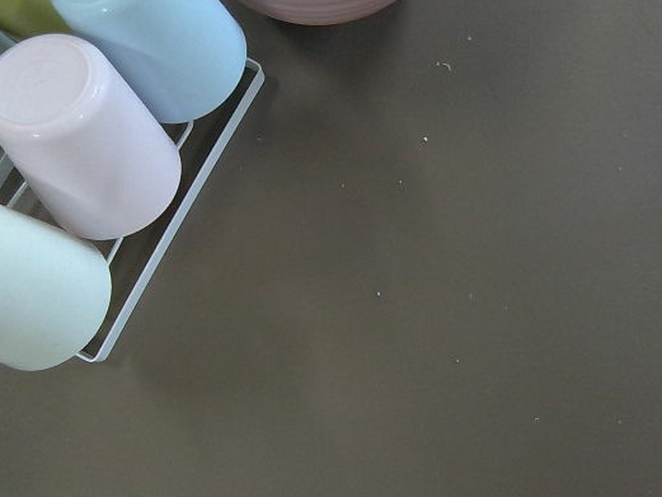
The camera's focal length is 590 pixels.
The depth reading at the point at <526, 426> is thirty-seven centimetres.
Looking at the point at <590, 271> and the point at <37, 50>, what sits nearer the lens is the point at <37, 50>.
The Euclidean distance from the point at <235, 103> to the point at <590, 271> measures twenty-six centimetres.
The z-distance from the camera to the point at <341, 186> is forty centimetres.
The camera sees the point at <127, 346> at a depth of thirty-nine centimetres.
